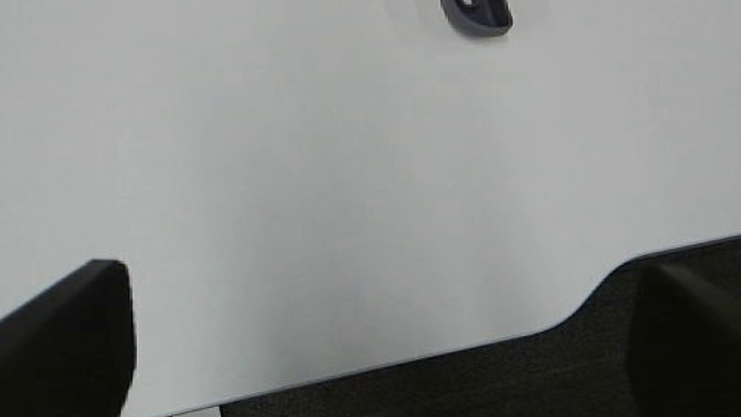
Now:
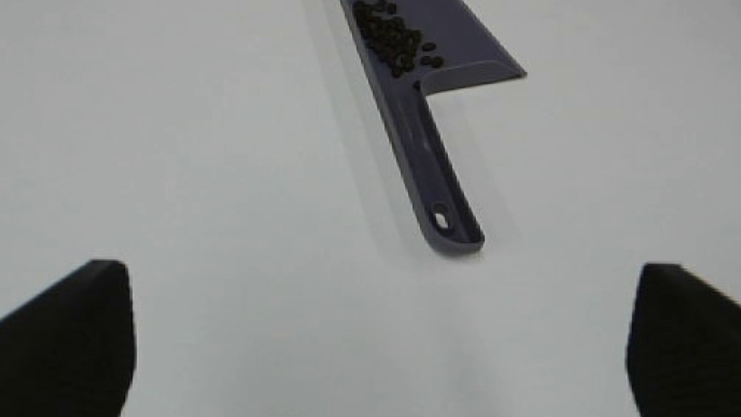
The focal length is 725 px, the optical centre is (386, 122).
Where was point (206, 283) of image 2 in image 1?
[197, 45]
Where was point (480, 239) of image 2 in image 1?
[508, 22]
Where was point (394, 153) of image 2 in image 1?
out of view
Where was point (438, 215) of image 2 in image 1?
out of view
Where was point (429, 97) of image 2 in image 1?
out of view
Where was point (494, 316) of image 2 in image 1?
[512, 106]
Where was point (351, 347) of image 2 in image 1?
[354, 127]
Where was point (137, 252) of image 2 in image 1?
[118, 2]
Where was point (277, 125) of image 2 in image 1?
out of view
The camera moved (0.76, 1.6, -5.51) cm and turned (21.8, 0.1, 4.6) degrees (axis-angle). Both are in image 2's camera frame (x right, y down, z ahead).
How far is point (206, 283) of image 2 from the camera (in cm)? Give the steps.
In image 1: (197, 45)
Lens distortion: small
Corrected for the turn = (197, 45) rotated by (-21.8, -0.1, -4.6) degrees = (194, 343)
Shift in y = 343 - 283 = 60 px
Pixels from centre = 343 - 122 = 221 px
Depth = (focal length × move down - pixels from centre × move ahead) / shift = (725 × 1.6 - 221 × (-5.51)) / 60 = (1160 - (-1217.71)) / 60 = 2377.71 / 60 = 39.6 cm
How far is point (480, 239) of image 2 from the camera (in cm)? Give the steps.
In image 1: (508, 22)
Lens distortion: small
Corrected for the turn = (508, 22) rotated by (-21.8, -0.1, -4.6) degrees = (512, 292)
Shift in y = 292 - 239 = 53 px
Pixels from centre = 292 - 122 = 170 px
Depth = (focal length × move down - pixels from centre × move ahead) / shift = (725 × 1.6 - 170 × (-5.51)) / 53 = (1160 - (-936.7)) / 53 = 2096.7 / 53 = 39.6 cm
